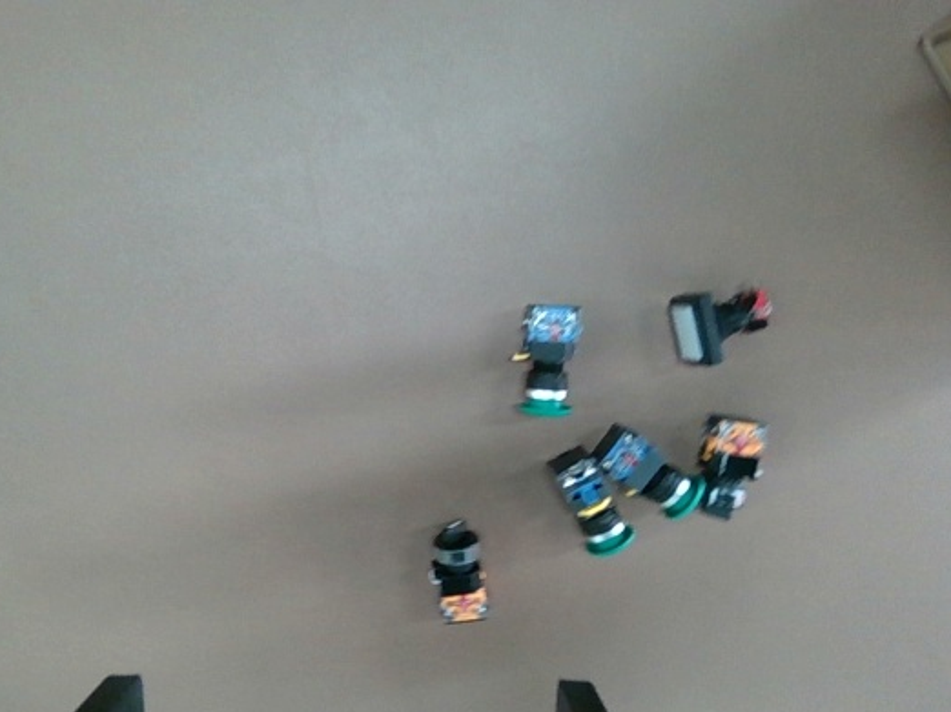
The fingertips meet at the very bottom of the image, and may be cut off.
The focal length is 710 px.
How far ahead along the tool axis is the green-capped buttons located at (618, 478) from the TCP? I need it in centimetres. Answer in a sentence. The forward offset of the green-capped buttons located at (618, 478) from the gripper's fingertips along the approach axis is 34.9 centimetres.
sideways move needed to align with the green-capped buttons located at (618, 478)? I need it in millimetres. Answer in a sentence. In the left-right direction, the green-capped buttons located at (618, 478) is displaced from the claw by 171 millimetres to the right.
